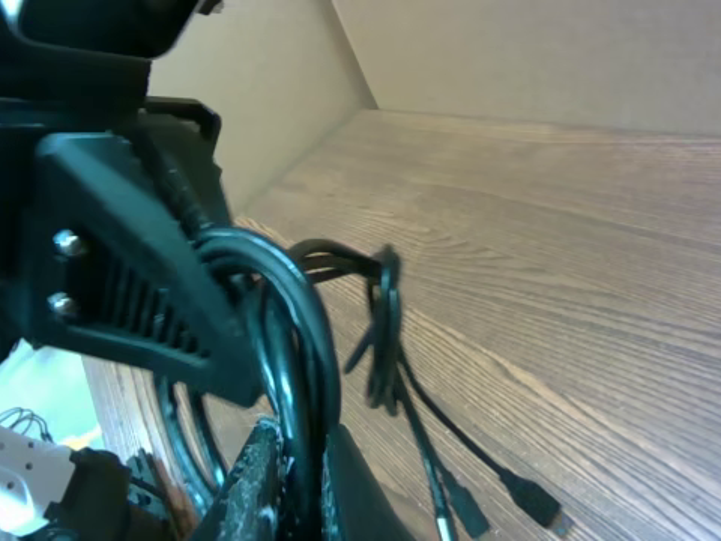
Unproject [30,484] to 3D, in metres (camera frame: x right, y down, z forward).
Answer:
(-0.271, 0.176, 0.376)

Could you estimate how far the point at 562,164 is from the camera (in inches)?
27.19

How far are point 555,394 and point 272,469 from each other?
0.441m

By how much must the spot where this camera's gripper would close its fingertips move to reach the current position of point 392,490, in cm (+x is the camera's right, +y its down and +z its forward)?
(3.8, 17.1, 36.4)

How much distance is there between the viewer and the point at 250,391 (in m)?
0.118

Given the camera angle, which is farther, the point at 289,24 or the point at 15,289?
the point at 289,24

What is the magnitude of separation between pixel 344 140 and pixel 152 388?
0.638 meters

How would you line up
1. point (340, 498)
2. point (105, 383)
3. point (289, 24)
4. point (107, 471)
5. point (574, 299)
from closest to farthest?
point (340, 498) → point (107, 471) → point (574, 299) → point (105, 383) → point (289, 24)

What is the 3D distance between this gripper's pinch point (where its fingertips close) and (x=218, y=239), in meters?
0.054

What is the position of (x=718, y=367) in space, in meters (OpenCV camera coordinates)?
(0.291, 0.079, 0.423)

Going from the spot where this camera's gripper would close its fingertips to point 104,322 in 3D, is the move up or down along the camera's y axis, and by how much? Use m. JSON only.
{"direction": "up", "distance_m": 0.019}

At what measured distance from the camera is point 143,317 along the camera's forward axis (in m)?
0.127

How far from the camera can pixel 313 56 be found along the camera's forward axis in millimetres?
1029

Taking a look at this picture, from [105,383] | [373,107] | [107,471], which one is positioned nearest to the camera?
[107,471]

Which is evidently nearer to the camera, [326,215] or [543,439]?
[543,439]

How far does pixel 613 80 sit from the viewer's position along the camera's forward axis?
65.0cm

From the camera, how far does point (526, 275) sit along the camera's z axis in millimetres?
577

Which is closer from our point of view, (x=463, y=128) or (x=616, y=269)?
(x=616, y=269)

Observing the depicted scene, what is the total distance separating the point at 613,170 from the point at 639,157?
34mm

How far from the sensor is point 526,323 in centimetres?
52.9

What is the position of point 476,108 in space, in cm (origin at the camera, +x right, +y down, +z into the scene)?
(20.1, -28.2, 87.0)

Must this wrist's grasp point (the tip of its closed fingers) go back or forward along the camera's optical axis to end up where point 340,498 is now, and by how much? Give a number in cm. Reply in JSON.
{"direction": "back", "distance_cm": 2.9}

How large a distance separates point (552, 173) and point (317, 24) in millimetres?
612

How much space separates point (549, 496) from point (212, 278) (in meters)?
0.385

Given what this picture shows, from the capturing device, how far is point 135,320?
12.9cm

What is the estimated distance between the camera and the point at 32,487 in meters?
0.376

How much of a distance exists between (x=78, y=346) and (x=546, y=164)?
687 mm
